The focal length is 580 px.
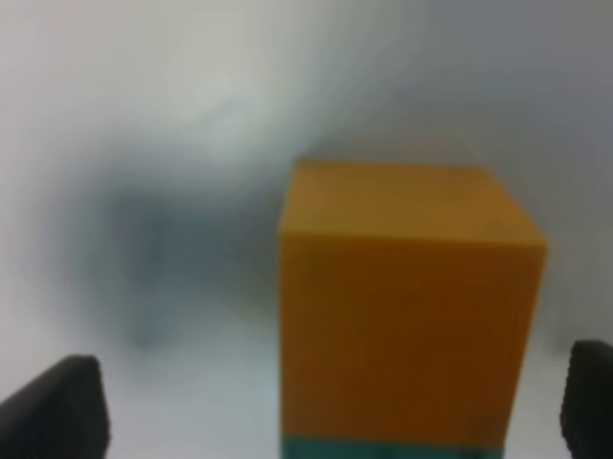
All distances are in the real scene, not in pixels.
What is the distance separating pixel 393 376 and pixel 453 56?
0.194 feet

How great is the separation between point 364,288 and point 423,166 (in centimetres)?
3.8

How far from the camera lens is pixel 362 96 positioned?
0.112 m

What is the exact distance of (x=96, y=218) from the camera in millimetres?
127

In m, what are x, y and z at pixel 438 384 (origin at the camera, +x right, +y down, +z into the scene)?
(0.022, 0.026, 0.099)

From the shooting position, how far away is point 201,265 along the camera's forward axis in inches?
5.13

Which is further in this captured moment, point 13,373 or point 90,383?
point 13,373

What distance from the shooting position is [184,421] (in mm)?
146

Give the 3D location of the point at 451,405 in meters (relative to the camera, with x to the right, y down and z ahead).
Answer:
(0.024, 0.030, 0.100)

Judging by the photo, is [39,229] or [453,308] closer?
[453,308]

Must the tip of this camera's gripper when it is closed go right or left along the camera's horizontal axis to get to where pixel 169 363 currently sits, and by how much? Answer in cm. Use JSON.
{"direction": "left", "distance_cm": 3.6}

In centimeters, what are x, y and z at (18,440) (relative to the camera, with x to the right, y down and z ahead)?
(-4.4, 3.2, 8.9)

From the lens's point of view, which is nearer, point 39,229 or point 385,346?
point 385,346

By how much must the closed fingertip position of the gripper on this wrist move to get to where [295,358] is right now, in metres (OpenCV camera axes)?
(-0.005, -0.008, -0.022)

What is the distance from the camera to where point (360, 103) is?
11.3 cm

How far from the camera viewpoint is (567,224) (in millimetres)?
121

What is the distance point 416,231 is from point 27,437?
0.068 metres

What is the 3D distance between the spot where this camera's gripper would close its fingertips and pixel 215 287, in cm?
3.1

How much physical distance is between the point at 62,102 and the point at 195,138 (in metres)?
0.027

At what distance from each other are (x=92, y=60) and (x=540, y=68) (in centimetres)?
8.5

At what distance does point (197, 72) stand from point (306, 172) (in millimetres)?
28

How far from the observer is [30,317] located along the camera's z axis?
0.137 metres

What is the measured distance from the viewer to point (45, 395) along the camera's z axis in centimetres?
9.8

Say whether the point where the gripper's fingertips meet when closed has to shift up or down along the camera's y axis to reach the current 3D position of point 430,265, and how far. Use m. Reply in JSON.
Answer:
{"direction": "up", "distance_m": 0.024}

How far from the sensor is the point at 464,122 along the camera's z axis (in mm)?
114
